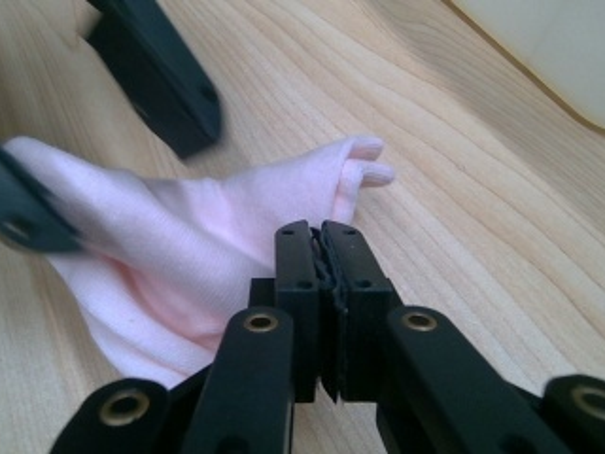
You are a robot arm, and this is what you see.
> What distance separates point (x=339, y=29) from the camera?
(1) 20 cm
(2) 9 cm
1
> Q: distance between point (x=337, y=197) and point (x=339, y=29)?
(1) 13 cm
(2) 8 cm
1
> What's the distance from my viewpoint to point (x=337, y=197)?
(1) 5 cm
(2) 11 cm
2
